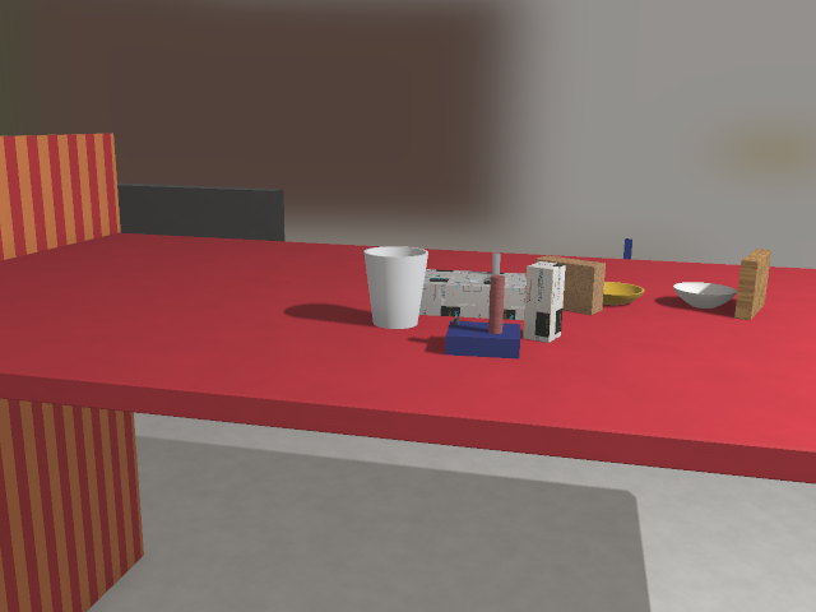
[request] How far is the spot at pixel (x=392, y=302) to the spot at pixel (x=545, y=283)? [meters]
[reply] 0.185 meters
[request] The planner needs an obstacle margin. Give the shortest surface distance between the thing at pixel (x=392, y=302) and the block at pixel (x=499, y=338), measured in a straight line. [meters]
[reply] 0.064 meters
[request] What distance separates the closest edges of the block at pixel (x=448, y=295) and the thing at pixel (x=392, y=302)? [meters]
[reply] 0.018 meters
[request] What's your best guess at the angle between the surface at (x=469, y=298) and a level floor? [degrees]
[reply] 90°
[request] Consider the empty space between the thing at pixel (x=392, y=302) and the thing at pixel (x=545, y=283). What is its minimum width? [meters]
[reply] 0.125 meters
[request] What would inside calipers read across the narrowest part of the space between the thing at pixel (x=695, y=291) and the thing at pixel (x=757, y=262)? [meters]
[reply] 0.009 meters
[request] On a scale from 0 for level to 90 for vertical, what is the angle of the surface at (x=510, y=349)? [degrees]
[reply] 90°
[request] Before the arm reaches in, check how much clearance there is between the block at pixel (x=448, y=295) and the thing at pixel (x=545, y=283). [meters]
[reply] 0.056 meters
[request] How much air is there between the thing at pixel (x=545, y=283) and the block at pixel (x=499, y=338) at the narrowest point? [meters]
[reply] 0.018 meters
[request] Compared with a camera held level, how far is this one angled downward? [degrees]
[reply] 14°
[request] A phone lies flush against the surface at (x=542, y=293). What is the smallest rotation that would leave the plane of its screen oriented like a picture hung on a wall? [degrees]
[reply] 0°
